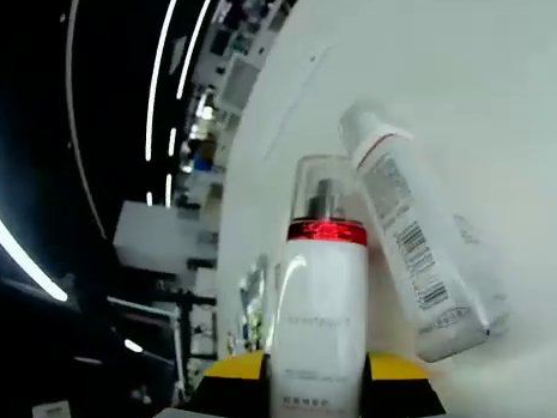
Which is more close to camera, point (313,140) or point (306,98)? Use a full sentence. In the depth comparison of point (313,140) and point (306,98), the closer one is point (313,140).
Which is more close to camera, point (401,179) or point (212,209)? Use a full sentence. In the depth comparison of point (401,179) and point (212,209), the closer one is point (401,179).
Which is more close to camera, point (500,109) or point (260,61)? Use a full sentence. In the depth comparison of point (500,109) and point (260,61), the closer one is point (500,109).
